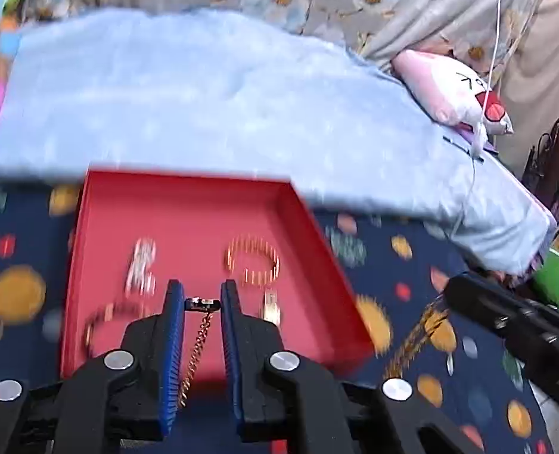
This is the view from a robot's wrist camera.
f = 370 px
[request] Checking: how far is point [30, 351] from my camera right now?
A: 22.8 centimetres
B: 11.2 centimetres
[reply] A
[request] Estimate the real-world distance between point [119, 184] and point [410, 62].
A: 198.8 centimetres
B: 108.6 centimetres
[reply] B
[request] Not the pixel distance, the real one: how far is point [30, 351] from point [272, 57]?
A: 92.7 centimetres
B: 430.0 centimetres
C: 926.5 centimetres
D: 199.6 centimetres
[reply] A
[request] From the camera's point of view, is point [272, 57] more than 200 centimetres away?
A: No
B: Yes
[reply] A
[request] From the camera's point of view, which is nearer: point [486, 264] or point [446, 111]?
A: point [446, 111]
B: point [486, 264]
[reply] B
